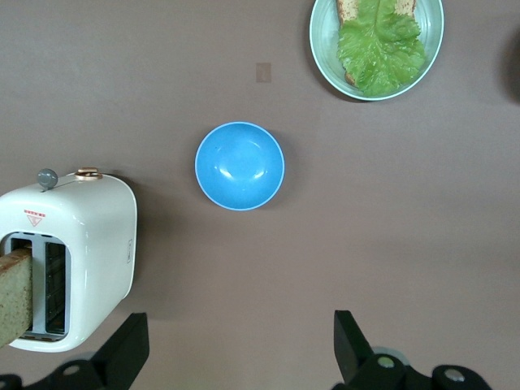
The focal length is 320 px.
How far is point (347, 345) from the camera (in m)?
0.122
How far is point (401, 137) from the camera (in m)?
0.517
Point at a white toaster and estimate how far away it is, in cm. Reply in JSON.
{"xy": [76, 223], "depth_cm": 38.7}
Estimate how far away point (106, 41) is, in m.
0.487
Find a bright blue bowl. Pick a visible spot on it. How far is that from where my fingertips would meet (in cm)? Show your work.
Where the fingertips would meet: pixel (242, 317), depth ≈ 16.4 cm
Bright blue bowl: pixel (239, 158), depth ≈ 51.0 cm
Forward = object depth − fingertip depth = 51.0 − 16.4 = 34.6 cm
Right of the fingertips ≈ -2.7 cm
Down from the fingertips ≈ -12.6 cm
Straight-line distance = √(forward² + right² + down²) = √(34.6² + (-2.7)² + (-12.6)²) = 36.9 cm
